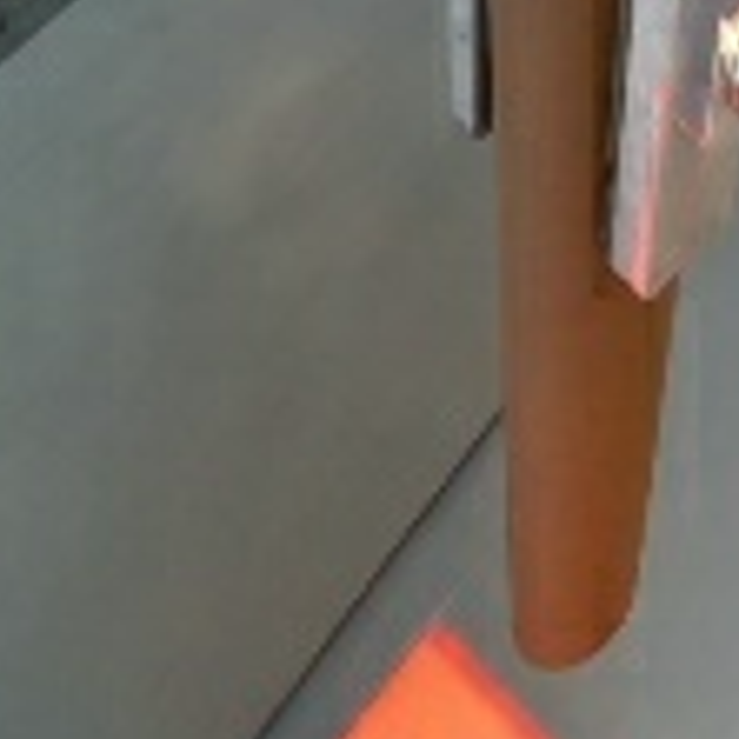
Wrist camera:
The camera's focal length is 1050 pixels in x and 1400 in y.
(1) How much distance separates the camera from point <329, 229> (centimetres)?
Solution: I'd say 44.0 cm.
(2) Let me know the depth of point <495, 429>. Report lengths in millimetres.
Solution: Somewhere near 484 mm.
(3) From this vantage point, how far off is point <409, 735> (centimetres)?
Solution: 36.9 cm, roughly.
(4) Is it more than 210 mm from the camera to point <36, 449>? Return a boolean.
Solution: true
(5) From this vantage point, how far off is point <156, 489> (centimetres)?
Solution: 40.6 cm.
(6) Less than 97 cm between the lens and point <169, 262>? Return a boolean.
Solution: true
